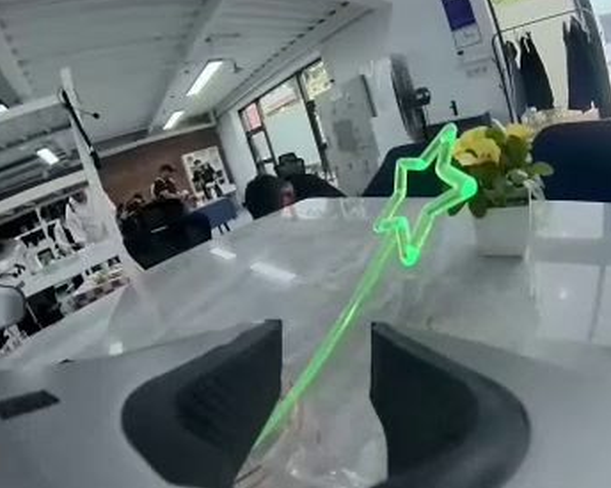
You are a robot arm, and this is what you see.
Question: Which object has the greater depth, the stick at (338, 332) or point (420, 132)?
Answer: Out of the stick at (338, 332) and point (420, 132), the one further from the camera is point (420, 132).

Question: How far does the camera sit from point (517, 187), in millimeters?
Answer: The range from the camera to point (517, 187) is 221 mm.

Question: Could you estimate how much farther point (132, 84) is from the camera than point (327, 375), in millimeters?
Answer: How much farther point (132, 84) is than point (327, 375) from the camera: 2831 mm.

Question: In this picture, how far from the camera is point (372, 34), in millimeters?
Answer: Point (372, 34) appears at a camera distance of 2680 mm.

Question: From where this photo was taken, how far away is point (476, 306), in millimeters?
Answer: Point (476, 306) appears at a camera distance of 235 mm.

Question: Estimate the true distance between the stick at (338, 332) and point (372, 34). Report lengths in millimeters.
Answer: The estimated distance from point (372, 34) to the stick at (338, 332) is 3720 mm.

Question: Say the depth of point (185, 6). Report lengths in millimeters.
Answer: Point (185, 6) lies at roughly 1842 mm from the camera.

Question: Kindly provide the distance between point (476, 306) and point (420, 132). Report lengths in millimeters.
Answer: The straight-line distance between point (476, 306) and point (420, 132) is 2358 mm.

